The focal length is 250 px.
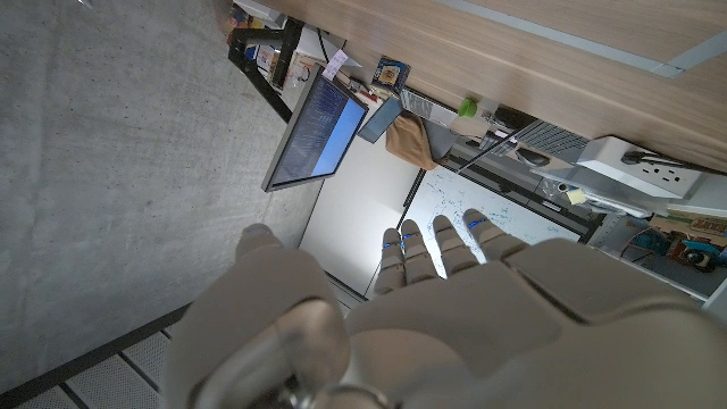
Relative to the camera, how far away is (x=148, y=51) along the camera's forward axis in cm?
89.1

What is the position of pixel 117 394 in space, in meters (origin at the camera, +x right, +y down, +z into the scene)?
(-1.076, 0.711, 1.097)

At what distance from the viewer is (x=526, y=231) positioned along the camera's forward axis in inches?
72.91

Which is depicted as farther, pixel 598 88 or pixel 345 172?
pixel 345 172

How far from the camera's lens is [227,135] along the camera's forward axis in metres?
1.362

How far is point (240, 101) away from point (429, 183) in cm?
143.5

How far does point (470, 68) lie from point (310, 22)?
0.436 m

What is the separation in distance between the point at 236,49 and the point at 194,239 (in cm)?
105.0

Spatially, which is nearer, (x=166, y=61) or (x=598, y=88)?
(x=598, y=88)

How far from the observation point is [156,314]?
1.456 meters

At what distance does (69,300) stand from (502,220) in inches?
95.09

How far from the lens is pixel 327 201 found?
104.39 inches

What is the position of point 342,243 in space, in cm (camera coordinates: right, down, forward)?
(-23.3, 25.6, 263.8)

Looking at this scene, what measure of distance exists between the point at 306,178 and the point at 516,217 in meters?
1.606

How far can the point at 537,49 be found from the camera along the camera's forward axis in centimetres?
32.2

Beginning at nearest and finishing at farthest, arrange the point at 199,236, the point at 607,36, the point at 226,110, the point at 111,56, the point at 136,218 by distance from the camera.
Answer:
the point at 607,36 → the point at 111,56 → the point at 136,218 → the point at 226,110 → the point at 199,236

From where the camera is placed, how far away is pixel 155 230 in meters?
1.222

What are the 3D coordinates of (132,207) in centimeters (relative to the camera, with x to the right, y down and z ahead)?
(-99.6, -3.9, 107.9)

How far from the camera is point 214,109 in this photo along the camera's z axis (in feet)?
4.006

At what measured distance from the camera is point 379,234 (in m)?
2.492

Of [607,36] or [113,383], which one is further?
[113,383]

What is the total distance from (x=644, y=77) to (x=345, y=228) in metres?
2.399

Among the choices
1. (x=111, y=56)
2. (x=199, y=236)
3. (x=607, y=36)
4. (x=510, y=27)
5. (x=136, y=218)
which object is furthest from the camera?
(x=199, y=236)
